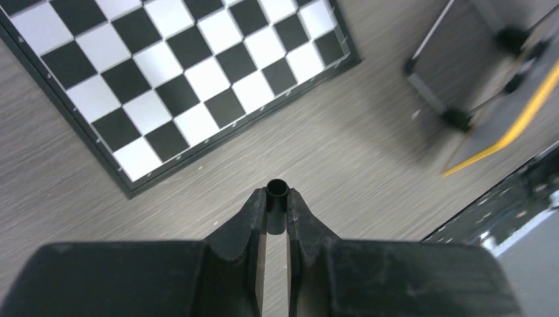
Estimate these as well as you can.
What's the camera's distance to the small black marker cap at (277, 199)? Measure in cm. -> 13.4 cm
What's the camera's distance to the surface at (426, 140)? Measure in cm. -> 42.3 cm
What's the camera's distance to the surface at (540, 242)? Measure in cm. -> 53.7 cm
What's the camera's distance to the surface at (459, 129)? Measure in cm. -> 42.7 cm
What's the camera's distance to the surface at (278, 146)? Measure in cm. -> 36.1 cm
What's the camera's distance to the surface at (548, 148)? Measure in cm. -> 49.9 cm
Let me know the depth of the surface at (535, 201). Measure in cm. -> 50.9 cm
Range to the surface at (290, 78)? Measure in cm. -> 32.8 cm
